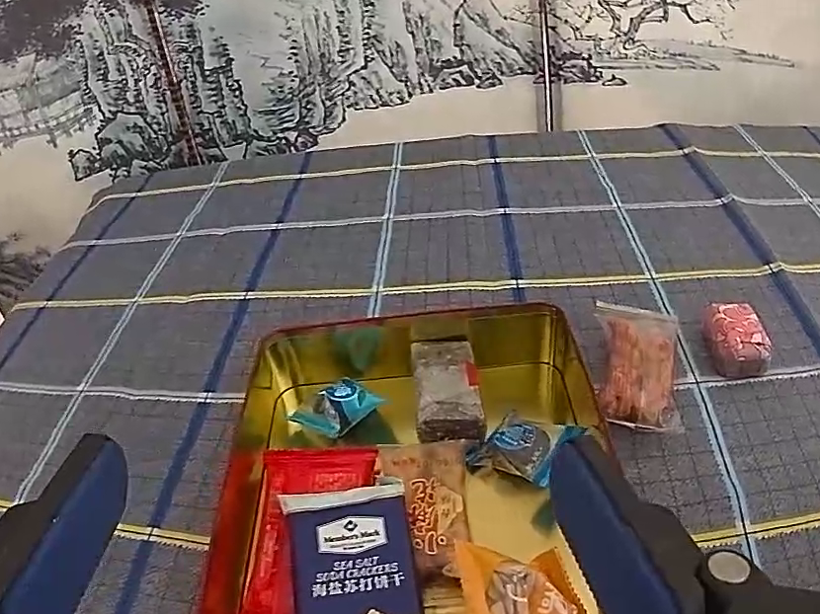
Give me the range from the camera to the blue cracker pack seen at (358,595). [cm]
=> 23.1 centimetres.
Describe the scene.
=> An open tin with a shiny gold interior holds assorted wrapped snacks on a grey checked cloth, with two dark gripper fingers reaching in from the sides. Two more pinkish packets lie on the cloth to the right of the tin. Behind is a pale wall decorated with an ink-style landscape of rocks and trees.
Jaw opening for the object seen at (447,398)? [cm]
=> 3.5 centimetres.
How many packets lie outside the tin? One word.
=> Two
depth from camera for the red tin seen at (575,388)
[cm]
=> 30.8 centimetres.
